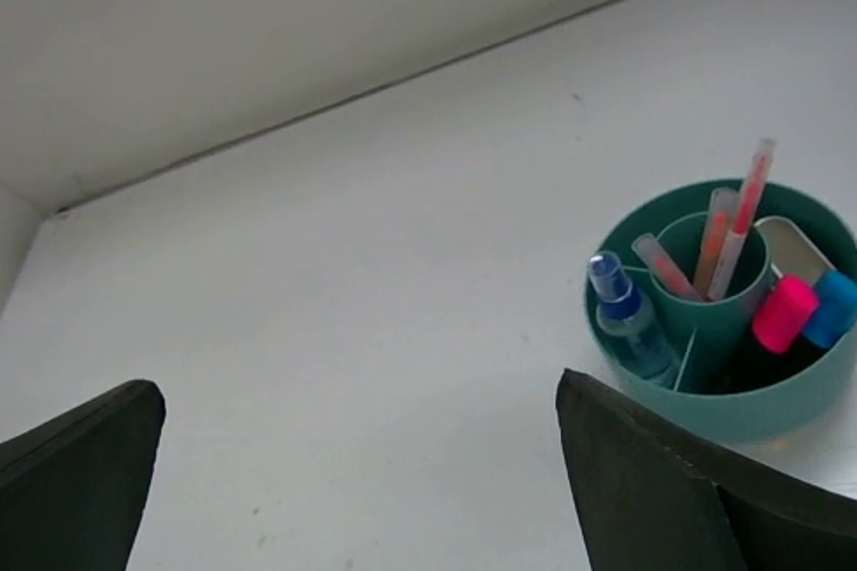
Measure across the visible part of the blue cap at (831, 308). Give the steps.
Actual size: about 3.5 cm
Edges: (810, 339), (851, 280)
Size in the image = sqrt((851 - 810)^2 + (339 - 280)^2) = 72 px
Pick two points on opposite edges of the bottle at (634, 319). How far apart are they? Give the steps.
Actual size: about 2.9 cm
Edges: (606, 334), (654, 309)
Size in the image = sqrt((654 - 606)^2 + (334 - 309)^2) = 54 px
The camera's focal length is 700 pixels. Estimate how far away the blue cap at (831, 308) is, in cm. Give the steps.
Depth = focal length * actual size / size in the image = 700 * 3.5 / 72 = 34.0 cm
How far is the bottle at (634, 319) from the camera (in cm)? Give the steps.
Depth = focal length * actual size / size in the image = 700 * 2.9 / 54 = 37.6 cm
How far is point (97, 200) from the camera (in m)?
1.008
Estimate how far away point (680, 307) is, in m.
0.372
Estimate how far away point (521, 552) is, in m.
0.465
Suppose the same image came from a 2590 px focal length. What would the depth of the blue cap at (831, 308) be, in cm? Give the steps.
Depth = focal length * actual size / size in the image = 2590 * 3.5 / 72 = 125.9 cm
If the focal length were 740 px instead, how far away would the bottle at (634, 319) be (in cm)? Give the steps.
Depth = focal length * actual size / size in the image = 740 * 2.9 / 54 = 39.7 cm
